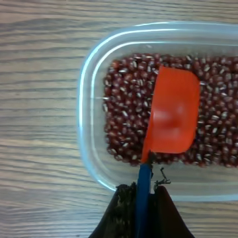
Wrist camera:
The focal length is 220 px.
| distance, fingertips to the orange scoop seen at (171,113) | 2.3 inches |
